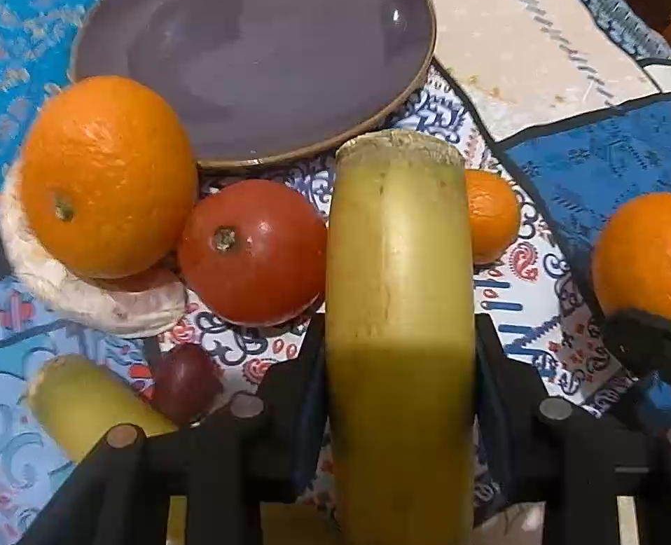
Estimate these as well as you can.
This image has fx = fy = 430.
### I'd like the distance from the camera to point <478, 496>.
4.9 in

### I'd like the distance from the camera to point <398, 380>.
3.6 in

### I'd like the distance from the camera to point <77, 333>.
5.8 in

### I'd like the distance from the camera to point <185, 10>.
7.9 in

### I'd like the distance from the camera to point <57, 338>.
5.7 in

